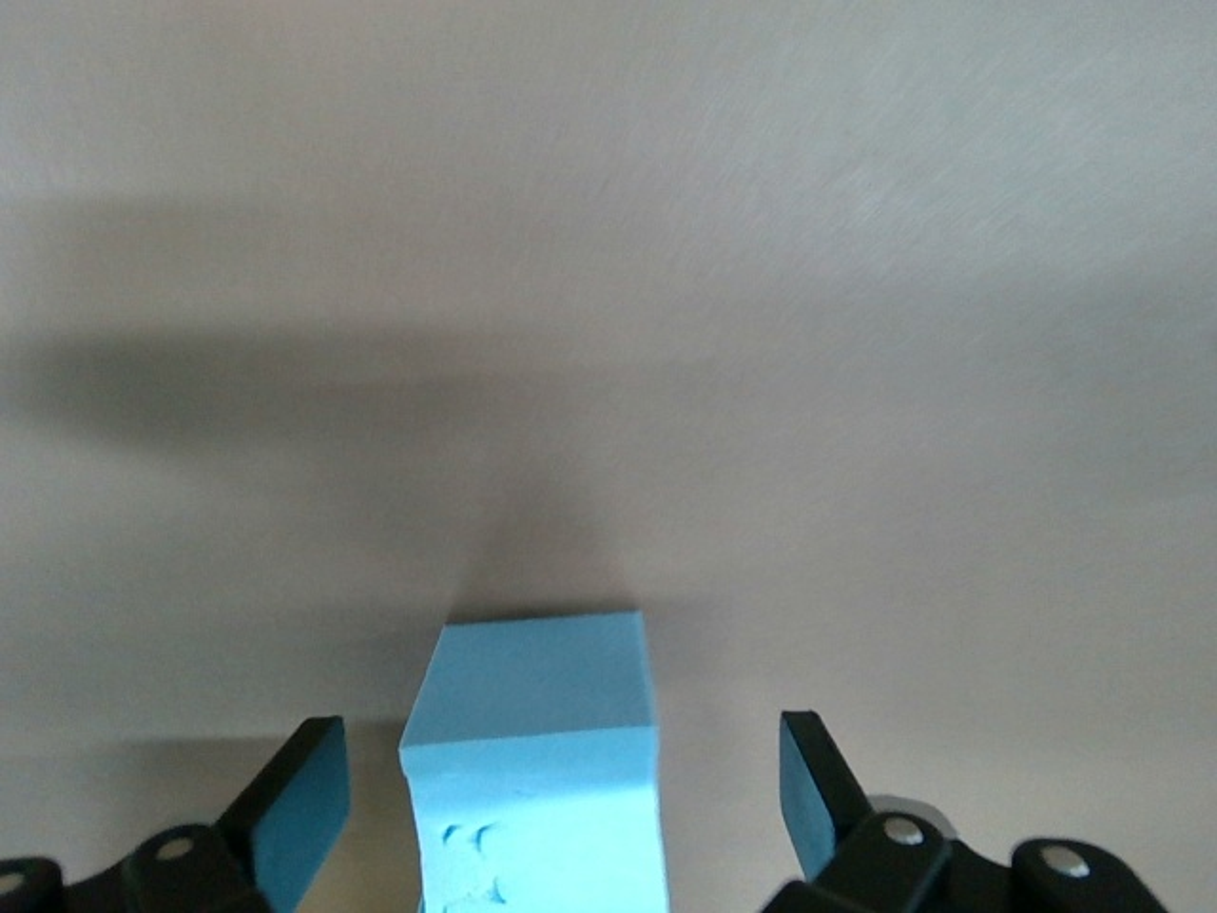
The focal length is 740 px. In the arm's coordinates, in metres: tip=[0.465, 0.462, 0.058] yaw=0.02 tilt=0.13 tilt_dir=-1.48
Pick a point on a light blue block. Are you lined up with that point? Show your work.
Light blue block: pixel (529, 742)
Spot straight below the gripper: (564, 727)
Offset right in the picture ≈ -0.007 m
Offset up in the picture ≈ 0.000 m
Picture right, in the arm's axes = (cos(yaw), sin(yaw)) = (cos(0.02), sin(0.02)) = (1.000, 0.020)
Picture up, in the arm's axes = (-sin(yaw), cos(yaw)) = (-0.020, 1.000)
Move = offset right × picture right + offset up × picture up = -0.007 × (1.000, 0.020) + 0.000 × (-0.020, 1.000) = (-0.007, 0.000) m
Goal = tip + move = (0.465, 0.462) + (-0.007, 0.000) = (0.458, 0.462) m
Length of the move = √((-0.007)² + 0.000²) = 0.007 m
Lined up (within 0.02 m)? 0.007 < 0.02, so yes
